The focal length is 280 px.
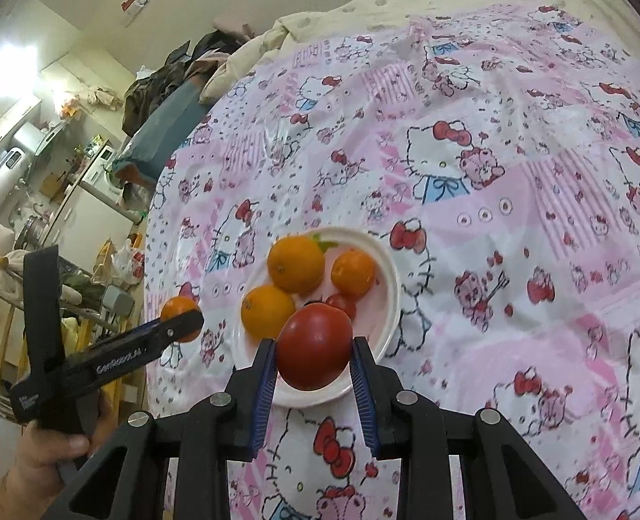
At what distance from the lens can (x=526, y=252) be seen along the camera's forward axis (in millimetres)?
196

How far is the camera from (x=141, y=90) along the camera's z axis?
2.247 ft

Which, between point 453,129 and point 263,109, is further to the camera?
point 263,109

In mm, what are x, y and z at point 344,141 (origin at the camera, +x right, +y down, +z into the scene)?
(35, -169, 377)

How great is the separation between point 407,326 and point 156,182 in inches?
23.02

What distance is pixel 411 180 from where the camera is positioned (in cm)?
30.3

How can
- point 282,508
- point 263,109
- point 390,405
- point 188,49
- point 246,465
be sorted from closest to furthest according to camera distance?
point 390,405 < point 282,508 < point 246,465 < point 263,109 < point 188,49

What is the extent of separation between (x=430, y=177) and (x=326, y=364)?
0.26 m

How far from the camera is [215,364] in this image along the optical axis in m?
0.33

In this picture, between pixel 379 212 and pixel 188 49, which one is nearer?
pixel 379 212

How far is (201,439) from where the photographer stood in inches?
2.27

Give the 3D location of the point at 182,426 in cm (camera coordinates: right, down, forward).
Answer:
(-4.1, 5.0, 6.6)

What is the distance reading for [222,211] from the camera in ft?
1.55

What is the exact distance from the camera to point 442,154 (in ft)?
0.96

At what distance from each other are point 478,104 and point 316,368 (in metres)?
0.37

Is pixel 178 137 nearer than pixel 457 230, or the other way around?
pixel 457 230

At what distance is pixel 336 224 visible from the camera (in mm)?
336

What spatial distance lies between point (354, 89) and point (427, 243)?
0.33 meters

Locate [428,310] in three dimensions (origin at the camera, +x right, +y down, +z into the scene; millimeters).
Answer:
(94, 42, 227)

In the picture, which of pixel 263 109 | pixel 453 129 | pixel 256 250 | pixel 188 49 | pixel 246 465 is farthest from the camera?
pixel 188 49

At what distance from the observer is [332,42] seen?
22.38 inches

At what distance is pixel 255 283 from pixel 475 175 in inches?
11.22

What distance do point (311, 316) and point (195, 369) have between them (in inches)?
11.88
